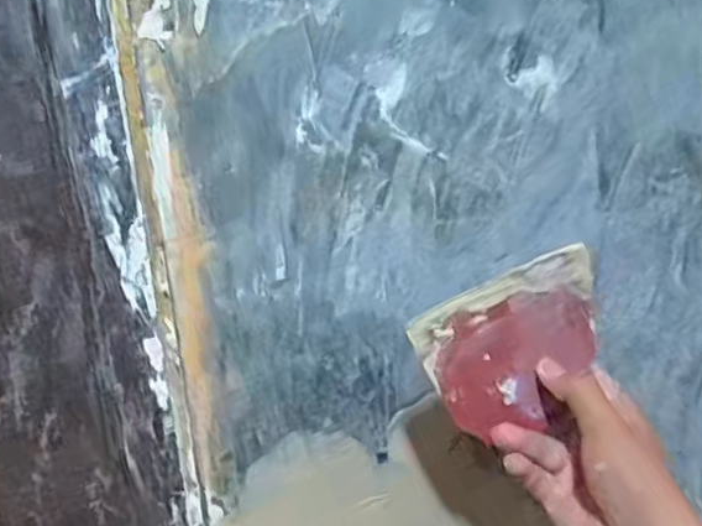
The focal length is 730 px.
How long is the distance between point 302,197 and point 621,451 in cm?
22.7

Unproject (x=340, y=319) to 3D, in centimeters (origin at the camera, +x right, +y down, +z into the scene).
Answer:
(-0.7, 3.6, 46.1)

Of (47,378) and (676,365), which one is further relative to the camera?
(676,365)

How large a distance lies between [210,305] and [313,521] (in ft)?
0.548

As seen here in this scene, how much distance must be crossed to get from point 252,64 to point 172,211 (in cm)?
9.2

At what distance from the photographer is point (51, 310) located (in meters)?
0.412

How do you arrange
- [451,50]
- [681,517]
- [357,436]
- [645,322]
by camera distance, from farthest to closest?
[645,322], [357,436], [451,50], [681,517]

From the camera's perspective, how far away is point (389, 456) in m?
0.493

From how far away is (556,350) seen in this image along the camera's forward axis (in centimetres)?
45.0

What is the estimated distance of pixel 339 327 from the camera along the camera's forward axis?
0.462 meters

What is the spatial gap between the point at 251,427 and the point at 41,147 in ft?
0.674

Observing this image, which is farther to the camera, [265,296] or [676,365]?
[676,365]

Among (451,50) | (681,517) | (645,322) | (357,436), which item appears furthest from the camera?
(645,322)

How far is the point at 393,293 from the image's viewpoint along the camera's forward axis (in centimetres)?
46.7

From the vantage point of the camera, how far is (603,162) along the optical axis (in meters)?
0.489

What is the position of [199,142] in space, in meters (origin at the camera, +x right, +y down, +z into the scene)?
(-0.084, -0.066, 0.406)

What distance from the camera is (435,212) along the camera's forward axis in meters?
0.461

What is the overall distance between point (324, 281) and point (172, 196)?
10.5cm

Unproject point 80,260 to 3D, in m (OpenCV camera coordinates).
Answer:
(-0.150, -0.001, 0.408)

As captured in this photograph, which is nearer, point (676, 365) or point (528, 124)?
point (528, 124)

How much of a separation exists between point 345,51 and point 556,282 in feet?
0.601

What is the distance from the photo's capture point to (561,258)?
0.434m

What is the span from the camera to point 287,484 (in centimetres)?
47.6
